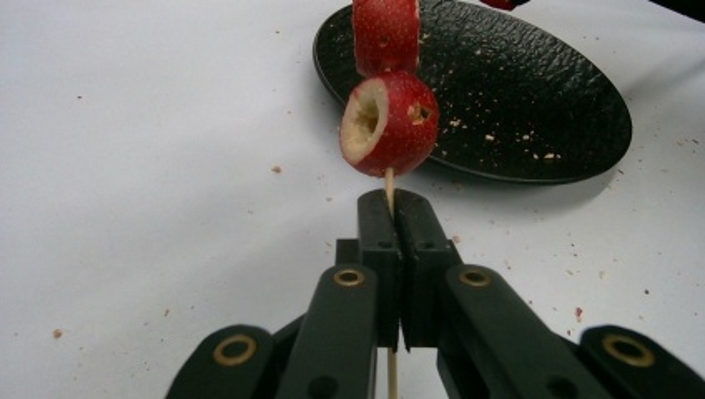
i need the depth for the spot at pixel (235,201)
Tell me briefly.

6.7 in, roughly.

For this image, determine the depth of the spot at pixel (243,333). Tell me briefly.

Roughly 2.4 in from the viewpoint.

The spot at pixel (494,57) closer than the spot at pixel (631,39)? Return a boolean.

true

